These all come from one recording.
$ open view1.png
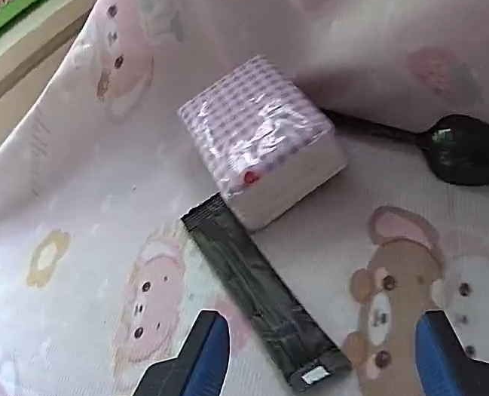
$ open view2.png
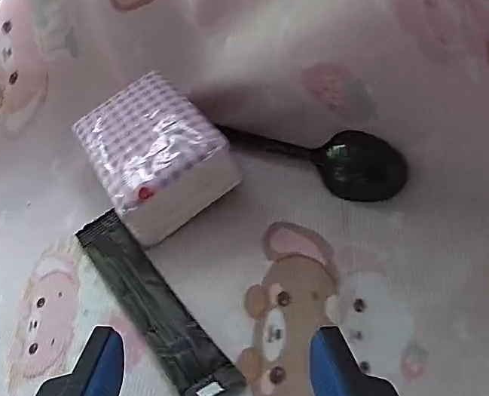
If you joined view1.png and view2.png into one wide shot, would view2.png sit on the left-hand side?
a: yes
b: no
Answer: b: no
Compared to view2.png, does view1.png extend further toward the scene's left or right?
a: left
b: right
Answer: a: left
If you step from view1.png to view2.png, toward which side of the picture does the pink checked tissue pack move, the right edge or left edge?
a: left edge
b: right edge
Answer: a: left edge
